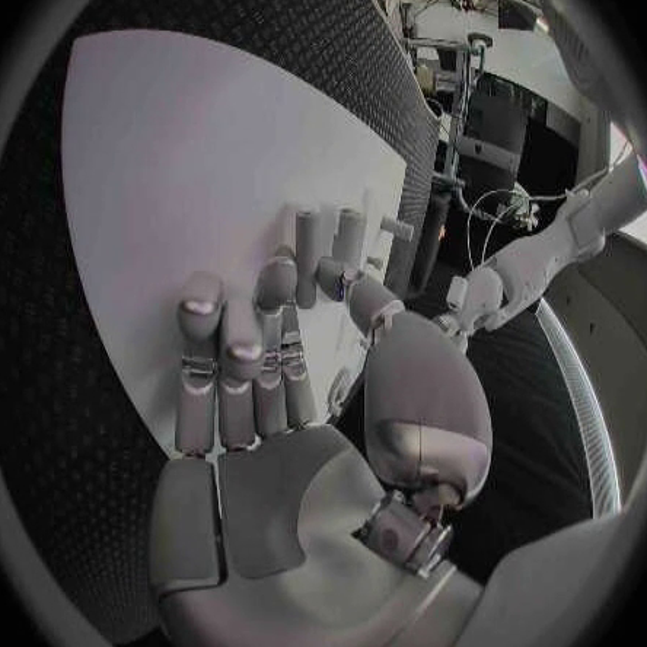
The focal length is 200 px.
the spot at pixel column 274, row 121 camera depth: 3.2 inches
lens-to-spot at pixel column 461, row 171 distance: 31.4 inches
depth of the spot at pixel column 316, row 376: 9.7 inches
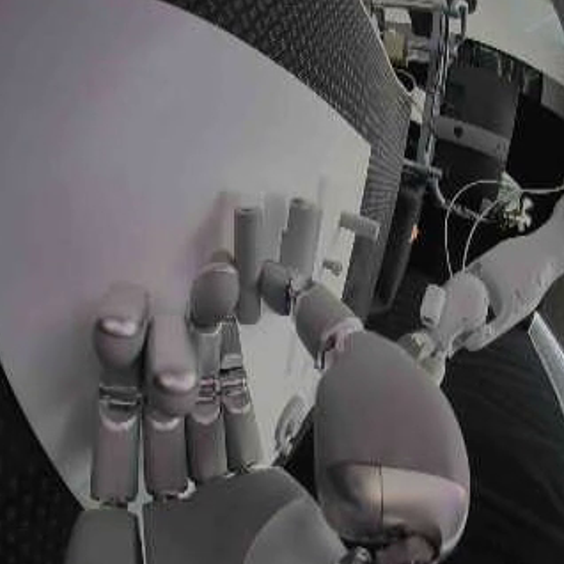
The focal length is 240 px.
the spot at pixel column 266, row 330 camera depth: 7.6 inches
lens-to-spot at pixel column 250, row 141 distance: 4.9 inches
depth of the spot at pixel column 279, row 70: 5.0 inches
